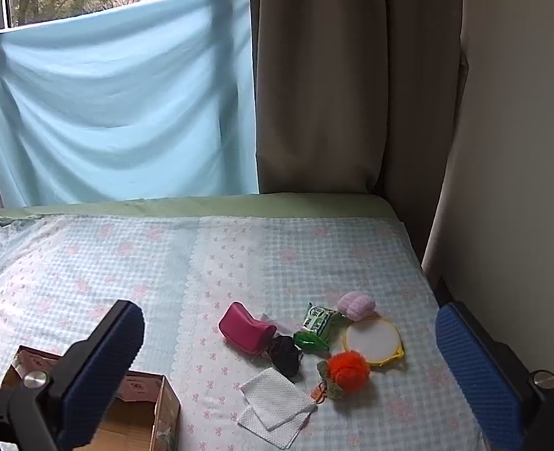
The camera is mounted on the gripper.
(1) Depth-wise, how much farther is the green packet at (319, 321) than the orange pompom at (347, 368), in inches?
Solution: around 4.3 inches
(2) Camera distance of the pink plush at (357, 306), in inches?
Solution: around 24.7 inches
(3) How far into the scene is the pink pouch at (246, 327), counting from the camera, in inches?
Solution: around 23.9 inches
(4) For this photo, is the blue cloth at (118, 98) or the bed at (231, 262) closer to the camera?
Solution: the bed
